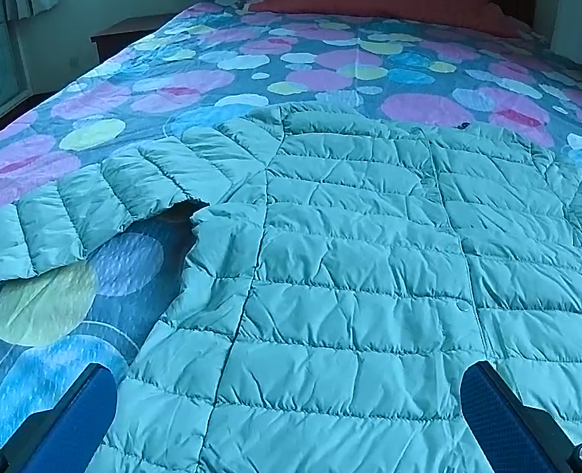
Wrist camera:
Tell me: the spot at pixel <147, 154> or the spot at pixel <238, 77>, which is nearer the camera?
Answer:
The spot at pixel <147, 154>.
Identify whichever of the spot at pixel <356, 72> and the spot at pixel <302, 222> lies farther from the camera.
Answer:
The spot at pixel <356, 72>.
Order the spot at pixel <293, 68> and the spot at pixel <1, 207> by distance to the camera: which is closest?
Answer:
The spot at pixel <1, 207>.
Judging from the image, how far is the spot at pixel <1, 207> from the spot at pixel <328, 98>?
Answer:
49.7cm.
Estimate the distance that separates the spot at pixel <302, 222> and the spot at pixel <147, 154>.
Answer:
21.2cm.
Tell me how far into the scene the spot at pixel <328, 98> sits, measured from the camera.
Answer:
64.0cm.
Please give distance of the spot at pixel <356, 72> from the spot at pixel <293, 68>.
Answer:
12.1cm.
